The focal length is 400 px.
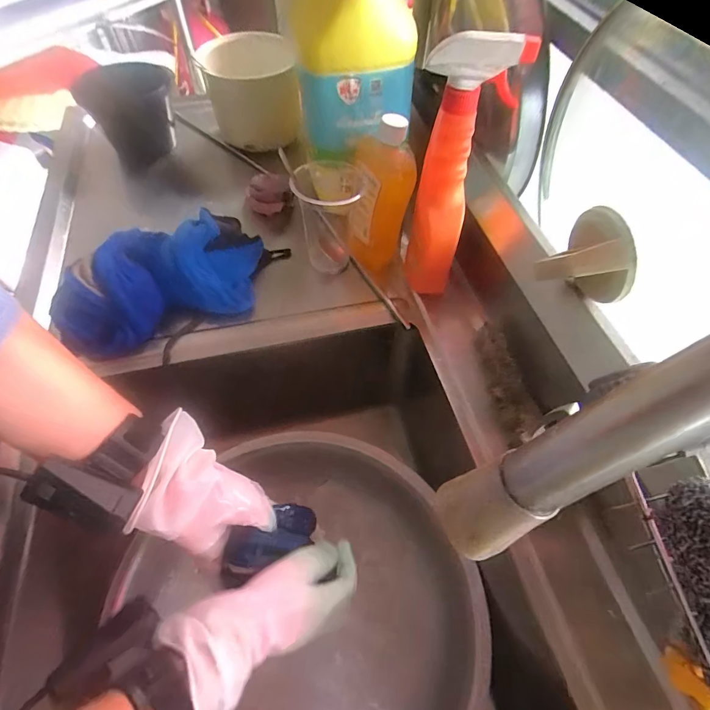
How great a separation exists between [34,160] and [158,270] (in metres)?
1.17

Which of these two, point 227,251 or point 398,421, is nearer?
point 227,251

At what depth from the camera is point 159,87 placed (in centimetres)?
64.6

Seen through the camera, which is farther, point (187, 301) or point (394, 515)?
point (394, 515)

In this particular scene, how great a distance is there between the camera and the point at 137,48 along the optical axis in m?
1.62

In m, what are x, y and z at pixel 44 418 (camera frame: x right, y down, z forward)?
(-0.226, 0.046, 0.292)

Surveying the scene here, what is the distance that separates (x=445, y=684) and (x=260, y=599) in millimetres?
251

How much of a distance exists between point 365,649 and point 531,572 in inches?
9.60

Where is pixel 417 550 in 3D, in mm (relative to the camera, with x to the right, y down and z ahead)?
(79, 248, 507)

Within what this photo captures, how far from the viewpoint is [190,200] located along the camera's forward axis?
0.70m

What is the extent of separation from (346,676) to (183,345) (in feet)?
1.40

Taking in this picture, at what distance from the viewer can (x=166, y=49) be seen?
62.55 inches

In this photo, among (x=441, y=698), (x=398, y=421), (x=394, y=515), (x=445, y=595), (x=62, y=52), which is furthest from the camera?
(x=62, y=52)

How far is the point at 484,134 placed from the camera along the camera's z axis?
501 millimetres

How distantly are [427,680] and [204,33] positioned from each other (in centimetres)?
181.9

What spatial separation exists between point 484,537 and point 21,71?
1808 mm

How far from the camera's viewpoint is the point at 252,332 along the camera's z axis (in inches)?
18.69

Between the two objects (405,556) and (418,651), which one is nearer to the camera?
(418,651)

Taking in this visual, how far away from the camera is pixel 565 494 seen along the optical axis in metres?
0.10

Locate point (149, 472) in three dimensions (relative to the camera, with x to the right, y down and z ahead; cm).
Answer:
(-16.2, 9.3, 31.6)

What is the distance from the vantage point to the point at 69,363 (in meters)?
0.31

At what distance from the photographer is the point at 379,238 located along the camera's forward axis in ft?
1.82

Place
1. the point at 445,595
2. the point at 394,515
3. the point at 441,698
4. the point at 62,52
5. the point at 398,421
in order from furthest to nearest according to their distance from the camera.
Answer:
the point at 62,52 → the point at 398,421 → the point at 394,515 → the point at 445,595 → the point at 441,698
